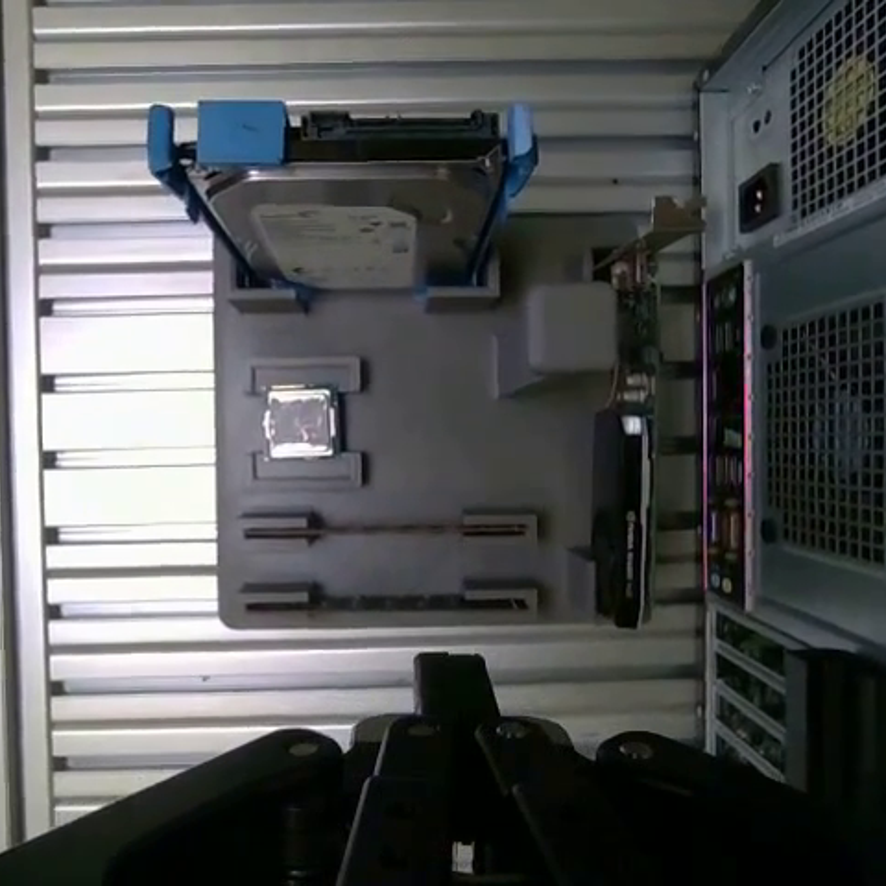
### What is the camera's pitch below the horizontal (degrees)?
86 degrees

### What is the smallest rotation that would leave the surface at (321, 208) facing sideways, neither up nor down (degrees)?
3 degrees

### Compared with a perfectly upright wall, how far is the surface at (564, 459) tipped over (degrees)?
89 degrees

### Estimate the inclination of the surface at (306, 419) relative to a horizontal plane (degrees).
1 degree

